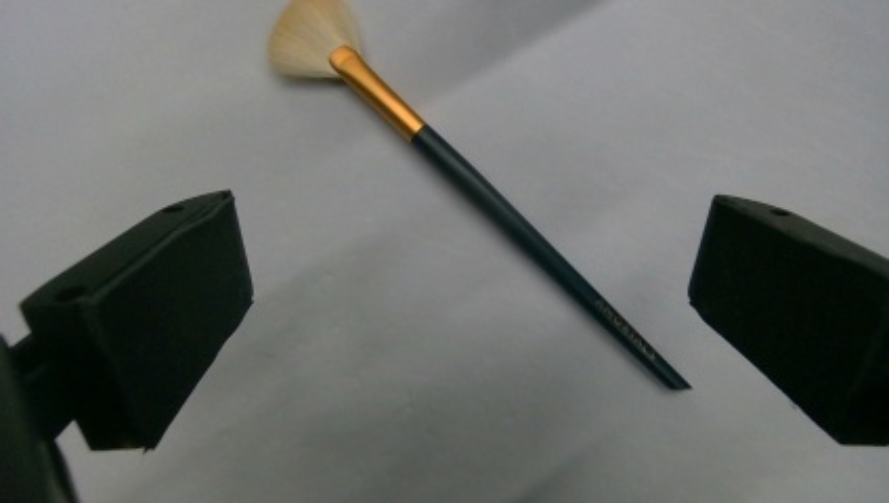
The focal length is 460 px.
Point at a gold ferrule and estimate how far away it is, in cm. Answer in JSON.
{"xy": [347, 61], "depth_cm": 13.7}
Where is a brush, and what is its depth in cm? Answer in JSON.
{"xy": [313, 40], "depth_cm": 13.9}
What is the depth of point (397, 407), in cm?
12.8
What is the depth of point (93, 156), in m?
0.131
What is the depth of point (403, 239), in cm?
13.4
